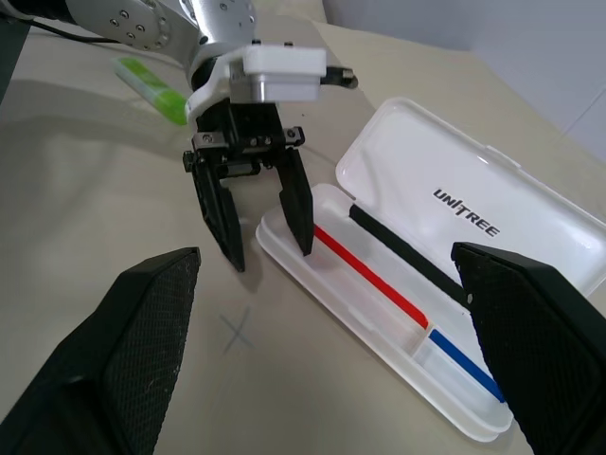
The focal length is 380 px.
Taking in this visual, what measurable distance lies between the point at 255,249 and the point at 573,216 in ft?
0.760

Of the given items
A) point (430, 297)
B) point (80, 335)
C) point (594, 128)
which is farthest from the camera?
point (594, 128)

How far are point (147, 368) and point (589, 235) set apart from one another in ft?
1.011

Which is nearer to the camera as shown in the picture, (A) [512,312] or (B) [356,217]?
(A) [512,312]

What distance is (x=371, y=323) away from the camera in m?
0.239

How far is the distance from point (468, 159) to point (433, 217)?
5.2 centimetres

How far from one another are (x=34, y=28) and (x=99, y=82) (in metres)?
0.123

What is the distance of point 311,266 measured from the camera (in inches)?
10.34

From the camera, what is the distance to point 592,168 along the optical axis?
0.554 metres

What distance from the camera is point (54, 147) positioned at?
0.947ft

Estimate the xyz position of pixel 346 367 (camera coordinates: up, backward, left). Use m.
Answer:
(-0.083, -0.221, -0.029)

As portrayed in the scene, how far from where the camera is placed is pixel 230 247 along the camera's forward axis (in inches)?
9.19

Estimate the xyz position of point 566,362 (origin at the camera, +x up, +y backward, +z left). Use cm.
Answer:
(-2.2, -6.1, -4.5)

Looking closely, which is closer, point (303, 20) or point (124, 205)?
point (124, 205)

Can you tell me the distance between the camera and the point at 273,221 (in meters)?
0.282

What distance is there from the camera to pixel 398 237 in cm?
30.2

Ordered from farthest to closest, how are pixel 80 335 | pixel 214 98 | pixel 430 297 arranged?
pixel 430 297 → pixel 214 98 → pixel 80 335

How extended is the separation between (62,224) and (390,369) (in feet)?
0.751

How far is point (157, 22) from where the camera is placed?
0.247m

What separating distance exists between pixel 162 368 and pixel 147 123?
12.17 inches

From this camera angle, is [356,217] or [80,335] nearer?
[80,335]

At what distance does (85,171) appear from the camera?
0.279 meters

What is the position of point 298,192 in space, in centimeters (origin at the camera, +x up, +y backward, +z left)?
(2.4, -25.9, -0.1)
